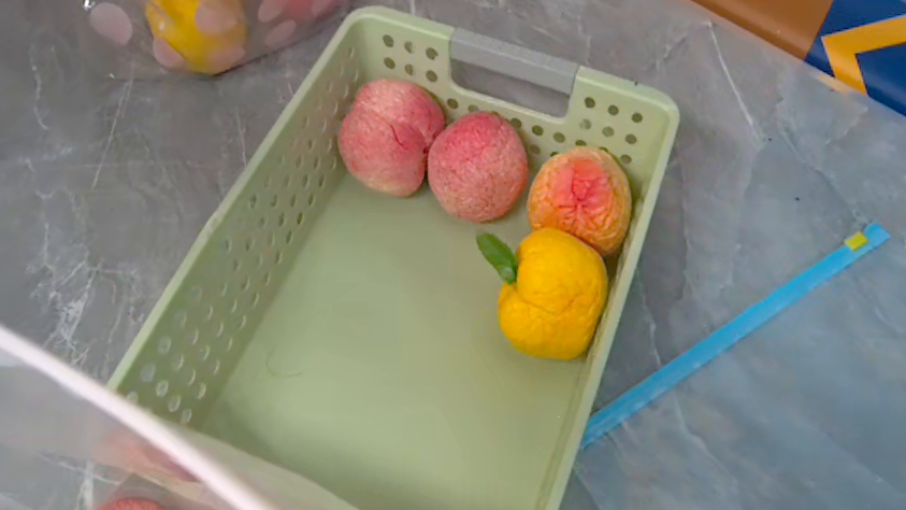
Input: Do you know how wide the pink peach at 479,152 is? Report lengths in centimetres. A rough figure will do. Just the number.
Output: 6
Input: What's the distance to the yellow fruit at 551,300 from the camera position? Report lengths in centimetres. A rough figure will do. Just the number.
Output: 39
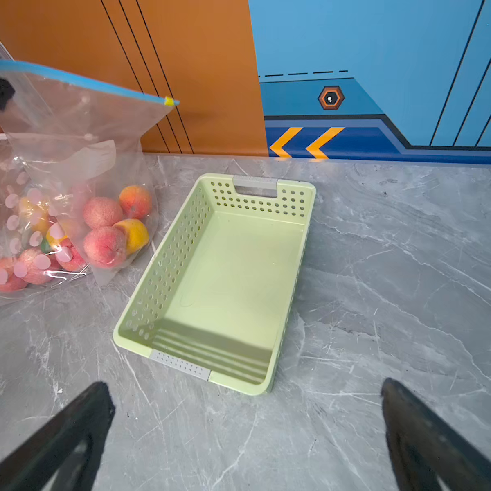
Input: Do you know how wide the peach at 134,197 is? Report lengths in centimetres. A rough figure will do. Just the number.
Output: 6
Input: What's the distance to the peach at 134,197 from the camera position? Report lengths in centimetres. A rough figure will do. Just the number.
Output: 52
